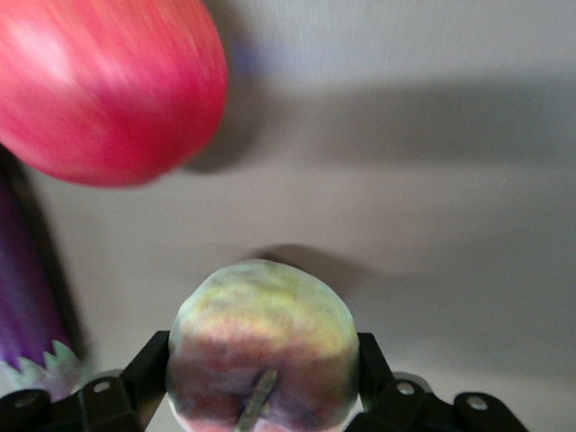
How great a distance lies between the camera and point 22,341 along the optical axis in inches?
7.94

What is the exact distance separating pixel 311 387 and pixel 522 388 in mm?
128

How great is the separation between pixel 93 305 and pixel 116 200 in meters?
0.081

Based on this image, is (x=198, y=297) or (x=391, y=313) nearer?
(x=198, y=297)

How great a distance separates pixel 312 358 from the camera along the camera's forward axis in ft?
0.404

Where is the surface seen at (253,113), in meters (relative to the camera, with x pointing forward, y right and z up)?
(0.151, -0.016, 0.045)

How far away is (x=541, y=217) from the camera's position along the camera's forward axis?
143 millimetres

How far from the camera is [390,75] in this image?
13.5 cm

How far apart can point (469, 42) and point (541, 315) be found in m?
0.125

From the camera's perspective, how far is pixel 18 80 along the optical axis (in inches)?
3.56

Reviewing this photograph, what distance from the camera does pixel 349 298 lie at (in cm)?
17.8

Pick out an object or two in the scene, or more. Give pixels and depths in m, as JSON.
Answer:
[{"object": "flattish tan-pink peach-like fruit", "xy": [261, 337], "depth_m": 0.124}]

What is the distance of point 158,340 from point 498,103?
161 millimetres

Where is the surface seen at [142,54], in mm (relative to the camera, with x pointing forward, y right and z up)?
(97, -41, 46)

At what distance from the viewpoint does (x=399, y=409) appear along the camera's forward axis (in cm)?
9.8

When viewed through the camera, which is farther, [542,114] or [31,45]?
[542,114]

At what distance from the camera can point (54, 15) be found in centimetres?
8.7

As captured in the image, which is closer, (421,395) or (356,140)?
(421,395)
